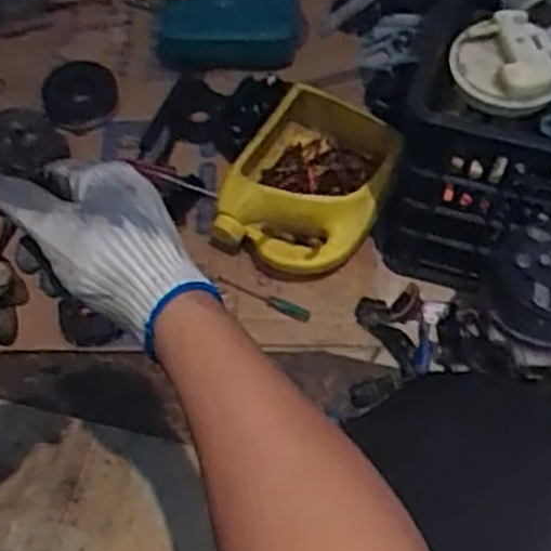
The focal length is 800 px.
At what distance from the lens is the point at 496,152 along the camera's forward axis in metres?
0.774

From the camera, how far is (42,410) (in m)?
0.900

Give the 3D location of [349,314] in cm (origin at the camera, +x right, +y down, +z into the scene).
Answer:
(8.7, 4.6, 94.4)

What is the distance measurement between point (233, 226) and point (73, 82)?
0.335m

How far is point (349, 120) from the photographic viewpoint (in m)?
0.983

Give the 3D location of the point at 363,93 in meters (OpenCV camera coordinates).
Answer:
(0.121, -0.251, 1.114)

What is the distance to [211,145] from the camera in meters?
1.034

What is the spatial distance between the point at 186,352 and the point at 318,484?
0.313ft

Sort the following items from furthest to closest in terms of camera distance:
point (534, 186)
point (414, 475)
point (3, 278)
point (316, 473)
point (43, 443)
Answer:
1. point (43, 443)
2. point (534, 186)
3. point (3, 278)
4. point (414, 475)
5. point (316, 473)

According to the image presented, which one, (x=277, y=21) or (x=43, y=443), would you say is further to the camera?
(x=277, y=21)

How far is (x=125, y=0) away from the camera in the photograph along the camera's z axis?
1.146 metres

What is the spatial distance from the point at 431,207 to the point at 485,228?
6.2 cm

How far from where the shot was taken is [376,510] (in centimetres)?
34.6

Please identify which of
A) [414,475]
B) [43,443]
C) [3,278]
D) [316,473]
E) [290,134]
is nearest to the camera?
[316,473]

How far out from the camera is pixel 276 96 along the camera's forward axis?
1008 mm

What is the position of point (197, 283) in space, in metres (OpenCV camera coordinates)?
(-0.041, 0.004, 0.418)

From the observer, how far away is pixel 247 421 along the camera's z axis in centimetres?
37.6

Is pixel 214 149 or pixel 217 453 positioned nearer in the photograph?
pixel 217 453

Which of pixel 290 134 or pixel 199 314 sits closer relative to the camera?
pixel 199 314

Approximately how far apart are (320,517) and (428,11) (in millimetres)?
979

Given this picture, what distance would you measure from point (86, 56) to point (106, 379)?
492mm

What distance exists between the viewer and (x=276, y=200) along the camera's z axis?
908 mm

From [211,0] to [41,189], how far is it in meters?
0.722
